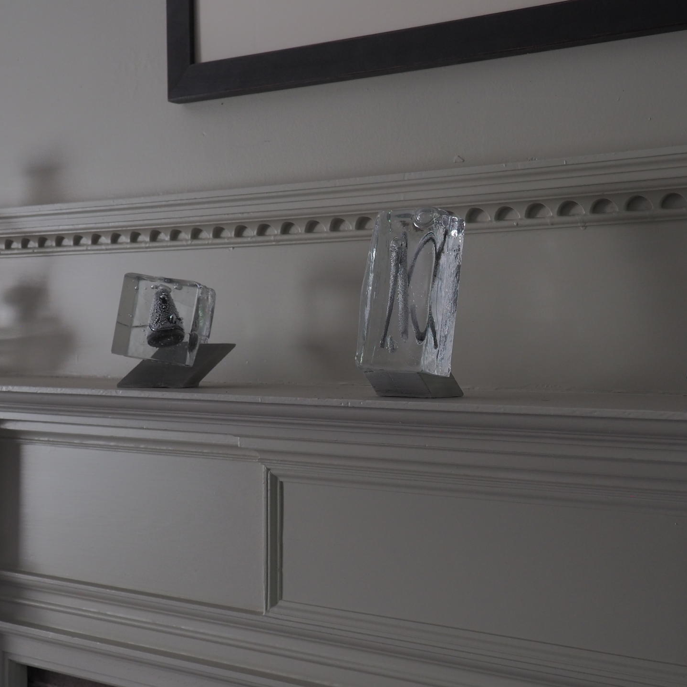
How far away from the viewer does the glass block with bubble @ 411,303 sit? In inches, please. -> around 47.2 in
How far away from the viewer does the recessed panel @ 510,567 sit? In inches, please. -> around 46.0 in
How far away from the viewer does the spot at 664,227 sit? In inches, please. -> around 51.1 in
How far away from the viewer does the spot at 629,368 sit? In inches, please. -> around 51.5 in
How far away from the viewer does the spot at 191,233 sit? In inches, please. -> around 61.9 in
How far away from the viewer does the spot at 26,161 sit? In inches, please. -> around 69.0 in
